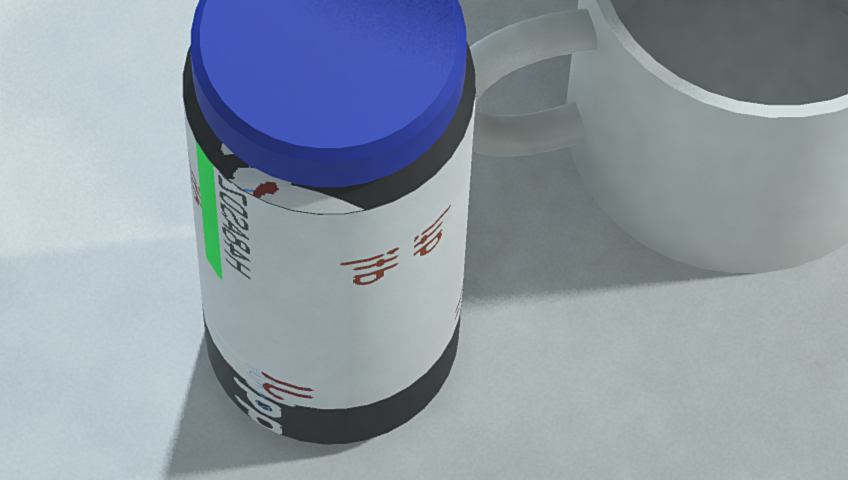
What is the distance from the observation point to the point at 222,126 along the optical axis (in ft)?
2.20

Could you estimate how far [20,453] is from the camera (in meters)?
0.79

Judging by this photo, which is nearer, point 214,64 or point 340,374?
point 214,64

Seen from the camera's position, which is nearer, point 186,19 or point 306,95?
point 306,95

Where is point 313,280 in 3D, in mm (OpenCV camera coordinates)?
(-23, 9, 708)

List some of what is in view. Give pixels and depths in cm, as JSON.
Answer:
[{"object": "jar", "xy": [330, 205], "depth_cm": 67.9}]

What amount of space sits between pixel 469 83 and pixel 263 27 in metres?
0.05

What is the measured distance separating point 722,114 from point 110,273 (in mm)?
161

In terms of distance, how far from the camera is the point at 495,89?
2.748 ft

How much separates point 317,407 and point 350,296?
5.9 cm

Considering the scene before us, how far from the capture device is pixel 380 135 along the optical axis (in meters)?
0.67

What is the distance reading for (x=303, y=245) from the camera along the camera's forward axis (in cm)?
69.4

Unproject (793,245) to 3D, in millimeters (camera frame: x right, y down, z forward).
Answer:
(89, 1, 805)

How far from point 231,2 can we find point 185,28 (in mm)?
167

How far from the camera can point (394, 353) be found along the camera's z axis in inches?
29.52

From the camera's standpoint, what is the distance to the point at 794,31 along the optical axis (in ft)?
2.76

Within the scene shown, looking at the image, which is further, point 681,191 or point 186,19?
point 186,19

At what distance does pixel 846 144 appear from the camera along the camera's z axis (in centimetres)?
76.4
